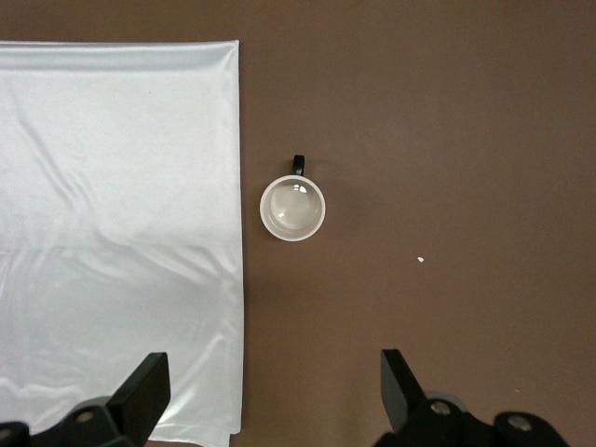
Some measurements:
How far is the white cloth seen at column 113, row 185 from where the picture was taken? (Unit: cm) No need to be exact. -> 61
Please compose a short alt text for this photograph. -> Overhead view of a white mug beside a white cloth on a brown surface, with black gripper fingers below.
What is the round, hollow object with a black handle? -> A white mug.
What is the distance between the camera and the surface at column 108, row 133? (Unit: cm) No need to be exact. -> 60
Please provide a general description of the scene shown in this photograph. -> A white mug with a black handle stands on a plain brown surface, viewed from above. A smooth white cloth covers much of the left side, and a tiny white speck lies to the right of the mug. Two black gripper fingers extend into view along the bottom edge.
Report the depth value at the surface at column 532, row 371. (Unit: cm) No need to be exact. -> 63
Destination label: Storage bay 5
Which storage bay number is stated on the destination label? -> Bay 5.
What's the range from the camera to the tiny white crumb seen at column 421, row 260? (Unit: cm) No need to be exact. -> 61
